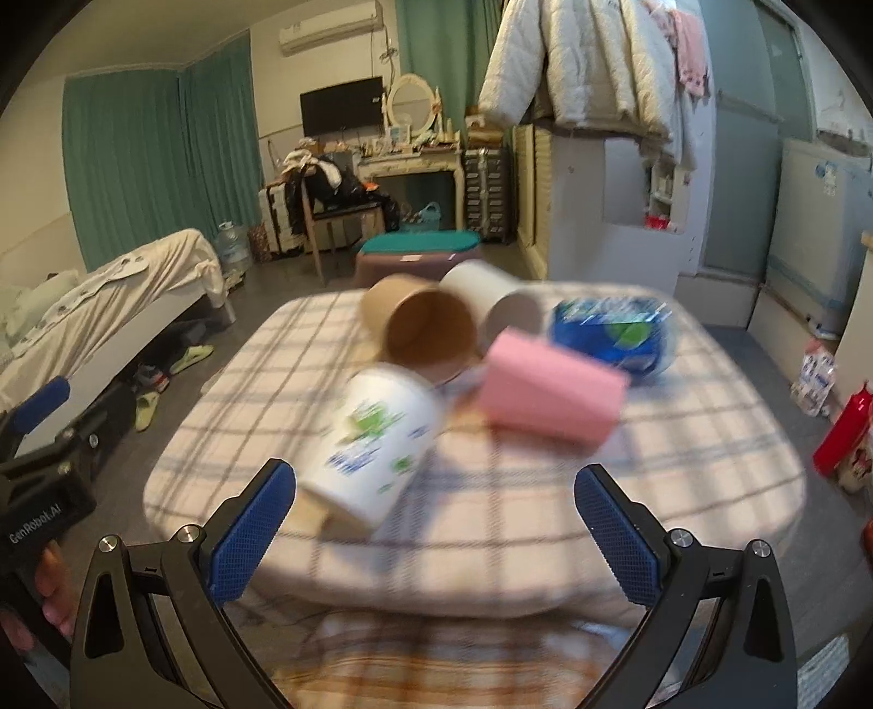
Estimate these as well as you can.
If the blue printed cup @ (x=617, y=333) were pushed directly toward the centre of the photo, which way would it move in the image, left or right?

left

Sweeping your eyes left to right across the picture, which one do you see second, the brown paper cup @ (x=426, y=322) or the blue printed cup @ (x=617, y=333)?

the blue printed cup

